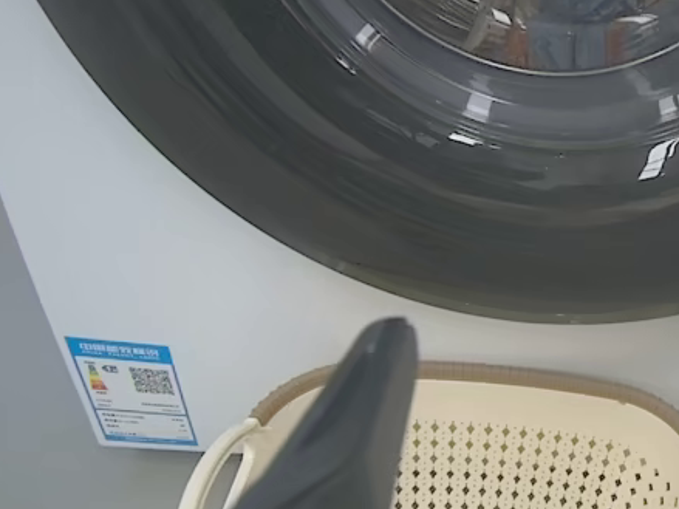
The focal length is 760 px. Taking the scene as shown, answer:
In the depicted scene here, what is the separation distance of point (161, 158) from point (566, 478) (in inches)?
12.93

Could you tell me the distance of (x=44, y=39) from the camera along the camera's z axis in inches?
16.02

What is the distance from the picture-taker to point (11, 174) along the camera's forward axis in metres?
0.47

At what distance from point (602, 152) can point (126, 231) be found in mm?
270

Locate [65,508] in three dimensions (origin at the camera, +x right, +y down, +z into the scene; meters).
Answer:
(-0.178, 0.172, 0.607)

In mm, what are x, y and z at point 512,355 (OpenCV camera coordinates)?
(110, 67, 488)

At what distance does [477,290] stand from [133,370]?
0.841ft

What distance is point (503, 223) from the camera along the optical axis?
38.2cm

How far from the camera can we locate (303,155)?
385mm

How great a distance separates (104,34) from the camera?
1.192ft

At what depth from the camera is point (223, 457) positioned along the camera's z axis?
45.2 centimetres

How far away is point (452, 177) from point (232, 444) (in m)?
0.19

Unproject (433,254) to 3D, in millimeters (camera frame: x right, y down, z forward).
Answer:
(48, 1, 395)

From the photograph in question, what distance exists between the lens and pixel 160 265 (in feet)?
1.61

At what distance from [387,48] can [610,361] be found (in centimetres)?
24.5

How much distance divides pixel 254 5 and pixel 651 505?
384mm

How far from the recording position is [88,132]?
0.44 metres

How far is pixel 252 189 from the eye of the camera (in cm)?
39.9
